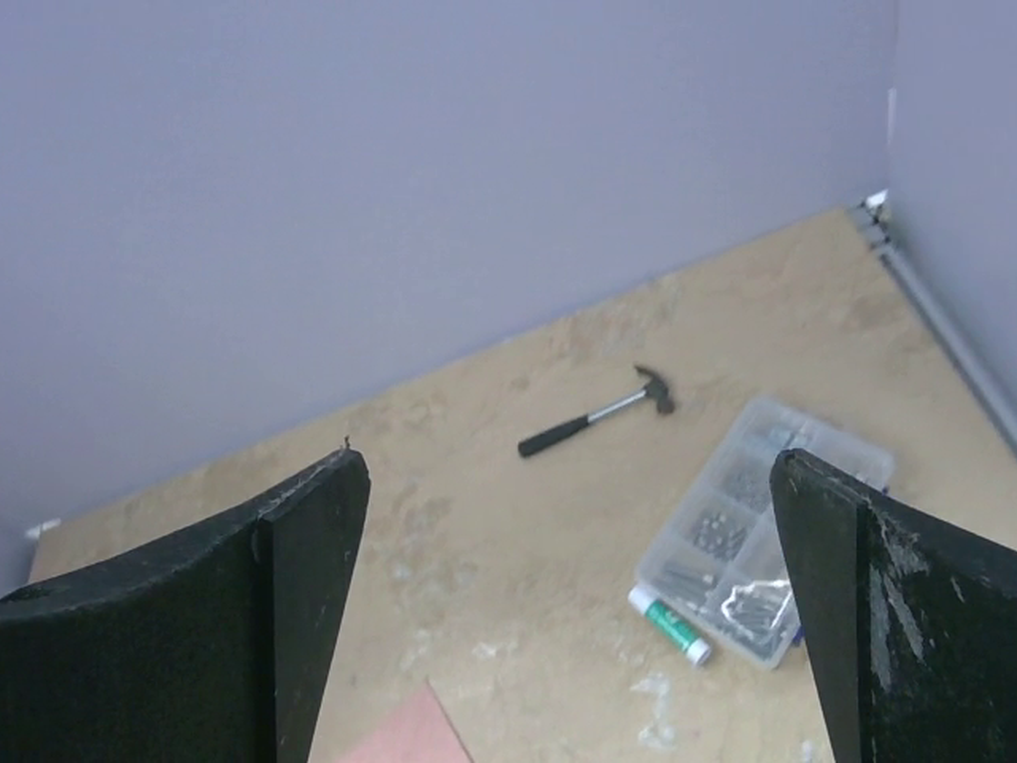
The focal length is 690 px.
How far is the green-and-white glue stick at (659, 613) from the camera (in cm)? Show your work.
Physical size ≈ 8.4 cm
Edges: (633, 588), (706, 659)
Apparent size = √((706 − 633)² + (659 − 588)²) = 102 px
Distance = focal length × physical size / apparent size = 690 × 8.4 / 102 = 56.8 cm
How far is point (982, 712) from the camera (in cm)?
7.0
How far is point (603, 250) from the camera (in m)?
0.762
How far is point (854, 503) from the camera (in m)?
0.107
